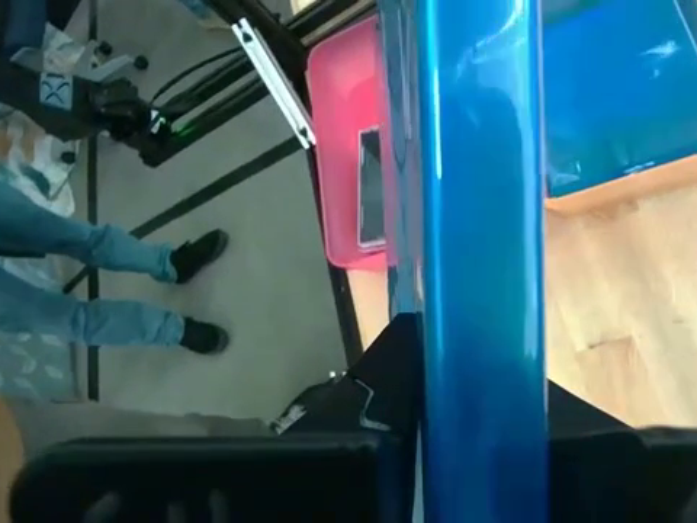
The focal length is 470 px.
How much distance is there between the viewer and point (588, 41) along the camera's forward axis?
0.406 m

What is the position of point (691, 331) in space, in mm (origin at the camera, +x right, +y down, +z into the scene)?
(253, 52, 324)

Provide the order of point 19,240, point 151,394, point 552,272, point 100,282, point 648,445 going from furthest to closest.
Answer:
point 100,282 → point 151,394 → point 19,240 → point 552,272 → point 648,445

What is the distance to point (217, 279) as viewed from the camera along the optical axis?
181.8 cm

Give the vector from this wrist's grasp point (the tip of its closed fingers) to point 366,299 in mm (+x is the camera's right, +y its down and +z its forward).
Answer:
(-1, 21, 370)

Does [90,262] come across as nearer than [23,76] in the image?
No

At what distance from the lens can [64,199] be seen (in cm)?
255.4

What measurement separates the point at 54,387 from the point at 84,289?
0.457 meters

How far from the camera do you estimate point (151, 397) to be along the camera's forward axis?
1851 mm

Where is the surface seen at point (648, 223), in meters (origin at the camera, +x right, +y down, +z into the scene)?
(0.240, -0.031, 0.356)

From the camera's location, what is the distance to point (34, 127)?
258.9 cm

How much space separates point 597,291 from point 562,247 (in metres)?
0.046

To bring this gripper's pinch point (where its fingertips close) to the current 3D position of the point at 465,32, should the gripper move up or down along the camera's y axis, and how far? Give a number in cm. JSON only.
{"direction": "up", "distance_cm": 4.5}

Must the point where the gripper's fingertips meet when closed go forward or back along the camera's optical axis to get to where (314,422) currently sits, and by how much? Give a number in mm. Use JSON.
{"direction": "back", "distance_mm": 47}

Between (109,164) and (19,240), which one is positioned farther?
(109,164)

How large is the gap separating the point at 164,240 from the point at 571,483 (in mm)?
2146

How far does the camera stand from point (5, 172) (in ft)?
7.922

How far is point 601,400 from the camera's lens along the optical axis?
346mm

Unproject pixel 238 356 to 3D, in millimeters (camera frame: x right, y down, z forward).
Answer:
(-374, 329, 1673)

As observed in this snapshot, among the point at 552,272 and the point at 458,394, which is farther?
the point at 552,272

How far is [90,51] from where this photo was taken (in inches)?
105.15

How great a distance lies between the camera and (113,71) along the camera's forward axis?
8.224 ft

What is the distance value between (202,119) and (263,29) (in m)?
0.186

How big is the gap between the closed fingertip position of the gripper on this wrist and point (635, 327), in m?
0.313

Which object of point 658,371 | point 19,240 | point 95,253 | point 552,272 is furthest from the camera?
point 95,253

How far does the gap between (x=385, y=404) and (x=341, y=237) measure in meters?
0.385

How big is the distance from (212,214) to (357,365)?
75.97 inches
